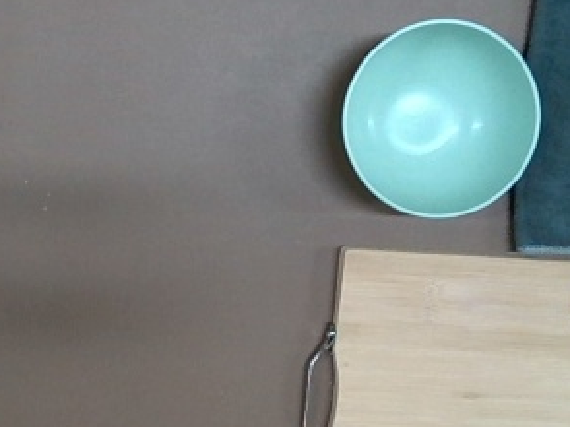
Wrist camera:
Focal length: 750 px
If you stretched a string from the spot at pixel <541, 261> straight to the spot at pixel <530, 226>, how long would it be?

0.027 m

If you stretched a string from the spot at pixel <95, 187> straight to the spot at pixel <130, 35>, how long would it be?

0.115 m

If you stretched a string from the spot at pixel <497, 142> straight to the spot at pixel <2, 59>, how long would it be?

0.360 m

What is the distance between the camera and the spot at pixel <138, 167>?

0.550 m

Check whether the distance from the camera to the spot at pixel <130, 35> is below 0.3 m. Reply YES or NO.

NO

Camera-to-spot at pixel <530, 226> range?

0.593 m

